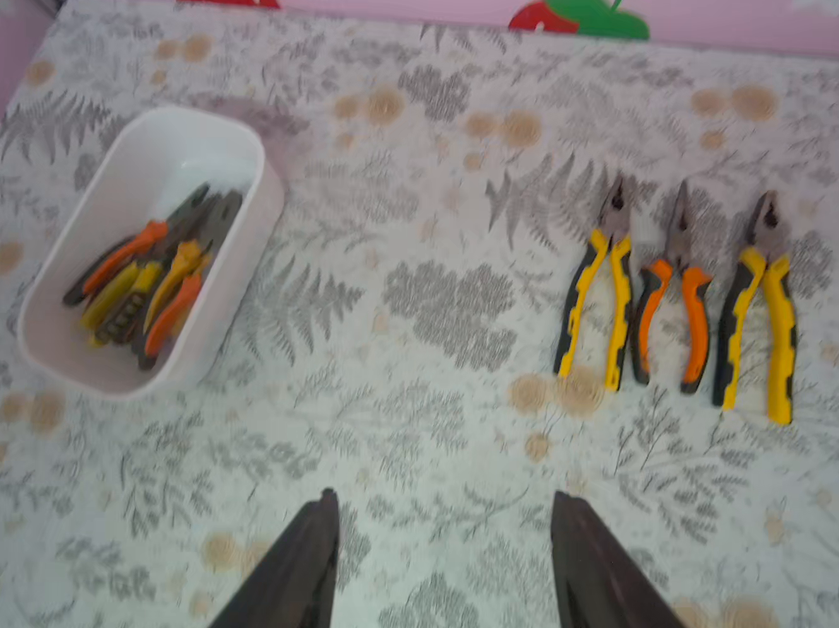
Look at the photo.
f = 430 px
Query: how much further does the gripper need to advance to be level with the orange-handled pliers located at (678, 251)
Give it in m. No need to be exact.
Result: Approximately 0.28 m
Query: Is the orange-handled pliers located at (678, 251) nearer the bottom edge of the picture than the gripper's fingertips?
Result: No
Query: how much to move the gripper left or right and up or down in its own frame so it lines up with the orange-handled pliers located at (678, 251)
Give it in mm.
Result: Right: 200 mm, then down: 49 mm
